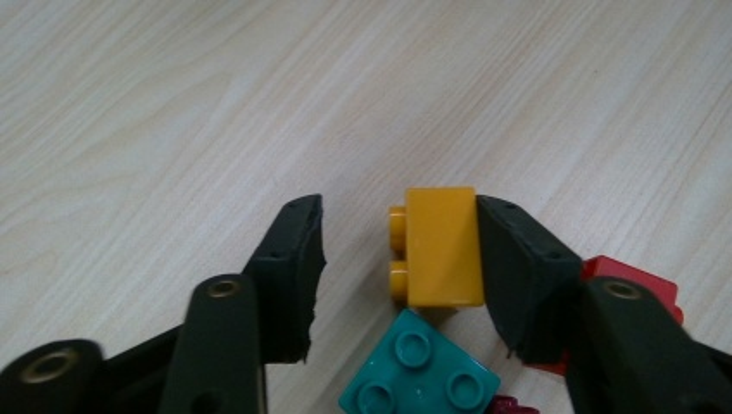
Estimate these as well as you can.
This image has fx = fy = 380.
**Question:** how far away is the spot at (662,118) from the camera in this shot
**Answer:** 0.140 m

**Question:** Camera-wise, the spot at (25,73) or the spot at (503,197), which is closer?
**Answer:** The spot at (503,197)

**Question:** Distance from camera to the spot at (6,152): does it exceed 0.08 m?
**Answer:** Yes

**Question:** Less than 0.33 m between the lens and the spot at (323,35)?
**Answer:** Yes

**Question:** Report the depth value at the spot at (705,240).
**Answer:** 0.125 m

